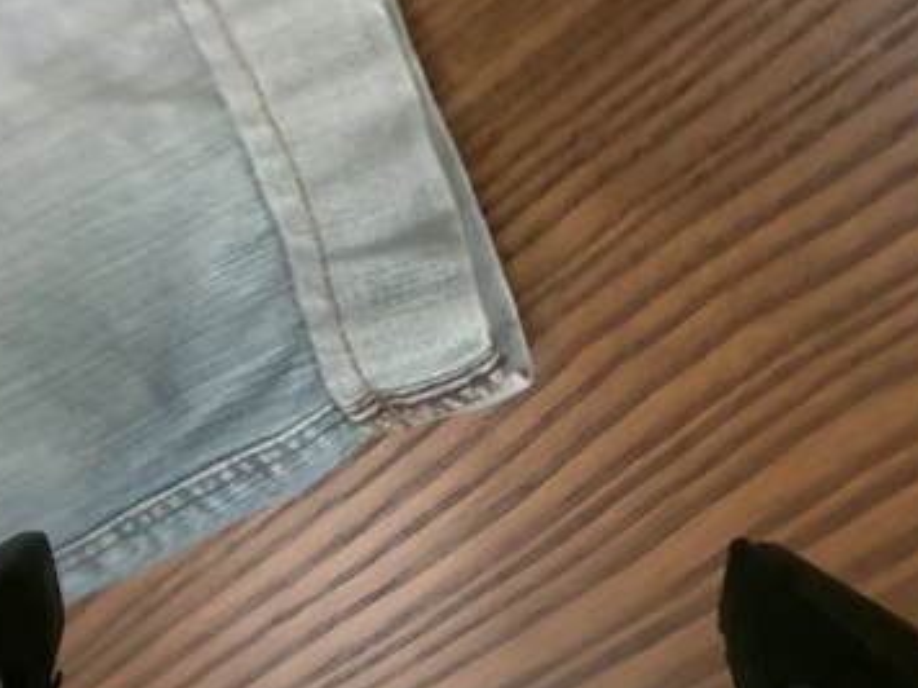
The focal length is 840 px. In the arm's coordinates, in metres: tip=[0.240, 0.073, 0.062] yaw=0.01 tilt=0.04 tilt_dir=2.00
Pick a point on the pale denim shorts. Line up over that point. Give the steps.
Pale denim shorts: at (45, 262)
Going straight down, the gripper lands at: (417, 304)
Gap right in the picture ≈ -0.073 m
Gap up in the picture ≈ 0.008 m
Picture right, in the arm's axes = (cos(yaw), sin(yaw)) = (cos(0.01), sin(0.01)) = (1.000, 0.010)
Picture up, in the arm's axes = (-sin(yaw), cos(yaw)) = (-0.010, 1.000)
Move = gap right * picture right + gap up * picture up = -0.073 * (1.000, 0.010) + 0.008 * (-0.010, 1.000) = (-0.073, 0.007) m
New position = tip + move = (0.240, 0.073) + (-0.073, 0.007) = (0.167, 0.080) m
Distance to move = sqrt((-0.073)^2 + 0.007^2) = 0.073 m
Lined up already (within 0.02 m)? 0.073 >= 0.02, so no
